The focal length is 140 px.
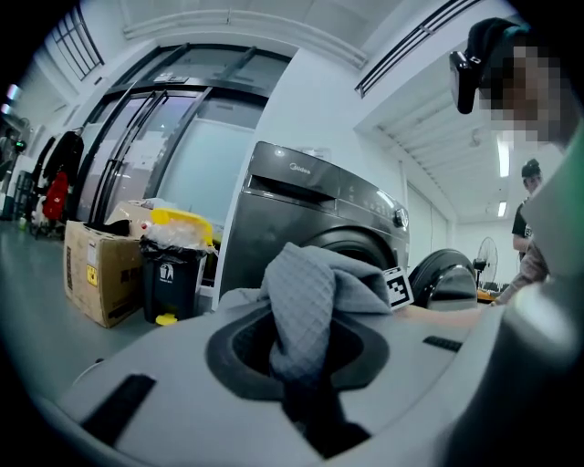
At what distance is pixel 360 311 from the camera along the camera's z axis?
0.081 meters

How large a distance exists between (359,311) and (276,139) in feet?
4.846

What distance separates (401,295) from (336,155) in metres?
1.580

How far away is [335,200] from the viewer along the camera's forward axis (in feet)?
0.986

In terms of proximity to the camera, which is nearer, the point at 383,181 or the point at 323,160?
the point at 323,160

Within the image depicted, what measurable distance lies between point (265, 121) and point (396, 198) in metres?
2.040

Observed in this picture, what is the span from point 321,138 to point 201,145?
1.402 m

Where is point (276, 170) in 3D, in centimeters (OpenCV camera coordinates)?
(-3.2, -12.8, 26.8)

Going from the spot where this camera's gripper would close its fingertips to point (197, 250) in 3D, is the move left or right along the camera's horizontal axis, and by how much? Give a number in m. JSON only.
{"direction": "left", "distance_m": 0.530}

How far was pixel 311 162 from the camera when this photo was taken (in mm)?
294

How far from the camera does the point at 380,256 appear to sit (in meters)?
0.369

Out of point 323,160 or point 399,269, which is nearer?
point 399,269

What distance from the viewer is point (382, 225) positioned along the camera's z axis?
13.94 inches

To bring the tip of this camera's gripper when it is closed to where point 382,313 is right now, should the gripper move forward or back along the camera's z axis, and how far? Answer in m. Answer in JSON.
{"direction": "back", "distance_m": 0.035}

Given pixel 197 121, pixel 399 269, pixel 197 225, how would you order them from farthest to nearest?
pixel 197 121 → pixel 197 225 → pixel 399 269

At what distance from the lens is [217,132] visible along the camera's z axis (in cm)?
134.9

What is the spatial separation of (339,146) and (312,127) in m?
0.390

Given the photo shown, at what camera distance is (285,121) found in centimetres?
122.4

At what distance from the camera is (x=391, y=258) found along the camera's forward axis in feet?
1.233

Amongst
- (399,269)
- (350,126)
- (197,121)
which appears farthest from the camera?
(350,126)

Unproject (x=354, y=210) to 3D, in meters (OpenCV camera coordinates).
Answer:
(0.151, -0.053, 0.315)

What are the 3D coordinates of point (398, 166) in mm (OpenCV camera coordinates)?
(1827, -1133, 1892)

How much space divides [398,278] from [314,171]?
0.916 ft

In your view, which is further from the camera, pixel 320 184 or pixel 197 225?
pixel 197 225

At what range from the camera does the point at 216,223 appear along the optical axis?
131.8 centimetres

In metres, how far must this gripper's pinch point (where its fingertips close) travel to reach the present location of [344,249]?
0.248

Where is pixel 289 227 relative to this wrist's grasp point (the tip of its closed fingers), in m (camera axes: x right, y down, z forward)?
(-0.013, -0.062, 0.153)
